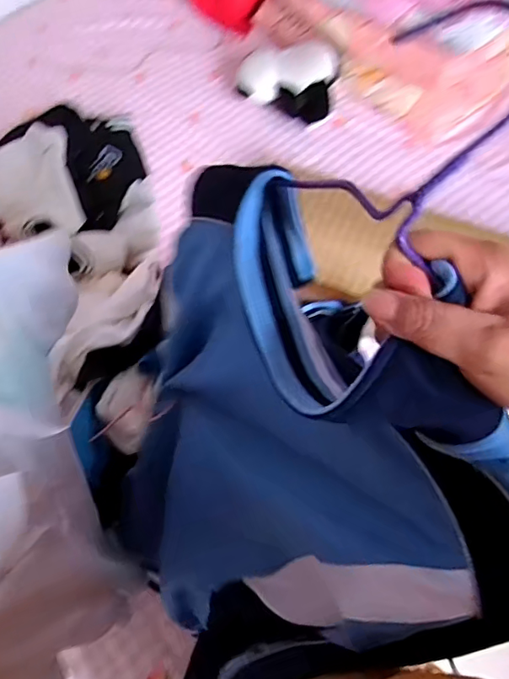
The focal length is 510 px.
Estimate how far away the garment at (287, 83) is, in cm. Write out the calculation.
Endpoints: (235, 76), (338, 76)
True size ≈ 25.9 cm
Apparent size = 338 - 235 = 103 px
Distance from the camera = focal length × true size / apparent size = 510 × 25.9 / 103 = 128.2 cm
